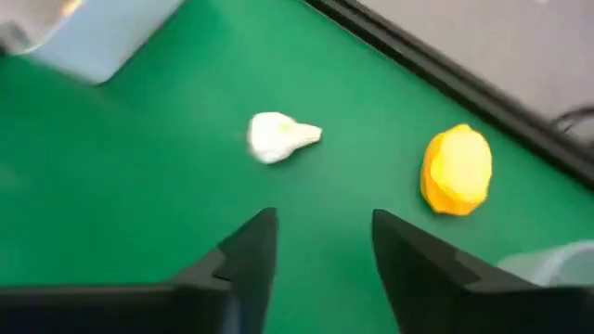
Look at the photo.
To stop the garlic bulb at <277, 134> from being pushed sideways into the yellow fruit at <457, 171>, which side of the garlic bulb should a stopper go on, left or right, as the camera sees it? Answer in JSON.
Answer:
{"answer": "right"}
A box must be placed so both the yellow fruit at <457, 171> and the garlic bulb are to its right in the image. Which one should it sit just beside, the yellow fruit at <457, 171> or the garlic bulb? Answer in JSON.
Answer:
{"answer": "the garlic bulb"}
